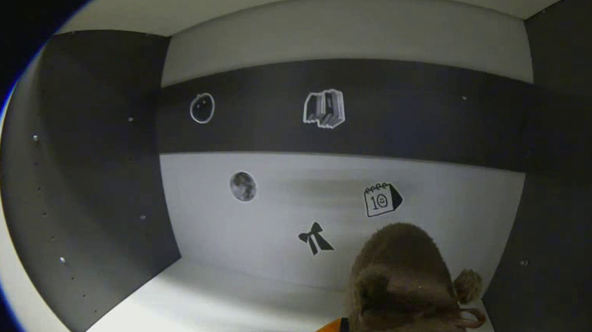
- depth of the surface at (264, 83)
- 28.7 centimetres
- What is the Euclidean distance between the shelf seen at (203, 322) and the back wall seen at (319, 191)?
- 23.9 centimetres
- Work out how far the shelf seen at (203, 322) is from the camera's viewpoint.
- 23.1 centimetres
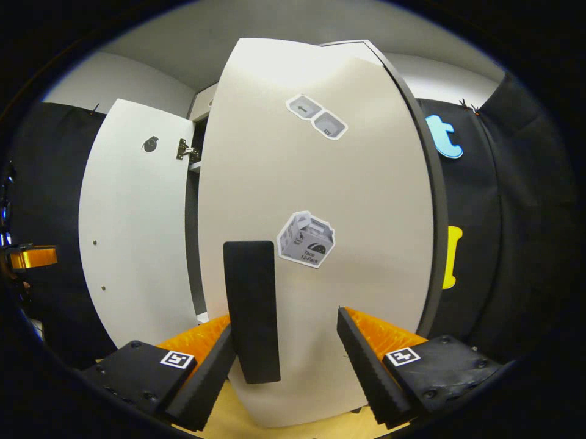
- depth of the black handle seen at (252, 311)
- 11.1 centimetres
- What is the Euclidean distance between the surface at (425, 142) and the black handle seen at (252, 311)?
- 27.7 centimetres
- Work out how far the surface at (173, 214) is from the camera's viewpoint.
- 39.3 centimetres
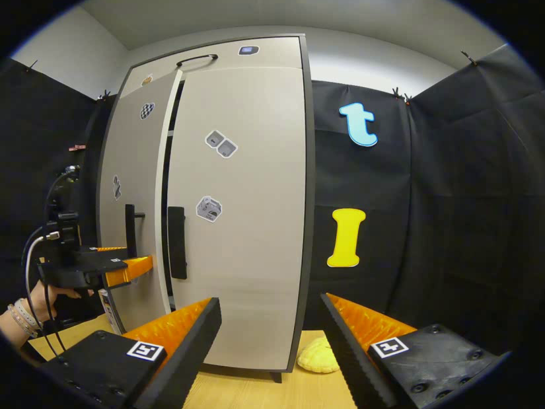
- depth of the pale shoe cabinet seen at (274, 53)
- 38.0 centimetres
- What is the Euclidean distance between the pale shoe cabinet seen at (274, 53) and the surface at (142, 83)?
- 38.6 centimetres
- Work out how far the surface at (345, 310) is from the camera's viewpoint.
- 11.5 centimetres
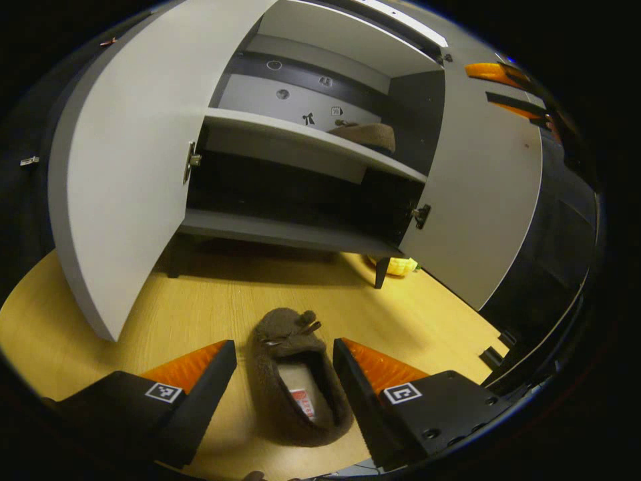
- depth of the floor seen at (179, 314)
- 23.8 centimetres
- What is the Euclidean distance between the cabinet seen at (286, 230) and the surface at (151, 230)?
- 23.6 centimetres
- Work out how far the surface at (356, 354) is from the camera's viewpoint.
- 12.0 centimetres
